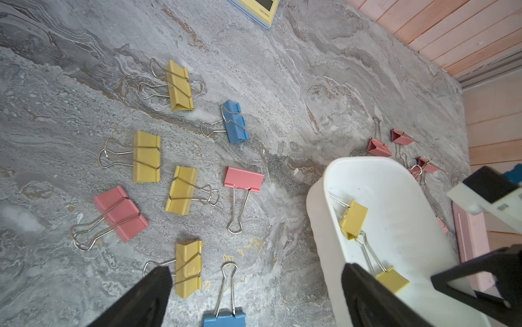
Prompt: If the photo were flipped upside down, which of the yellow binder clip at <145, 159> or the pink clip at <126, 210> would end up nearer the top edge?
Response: The pink clip.

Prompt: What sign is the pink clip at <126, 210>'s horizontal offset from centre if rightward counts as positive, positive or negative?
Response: Negative.

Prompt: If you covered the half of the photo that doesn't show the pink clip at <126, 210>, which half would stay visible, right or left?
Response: Left.

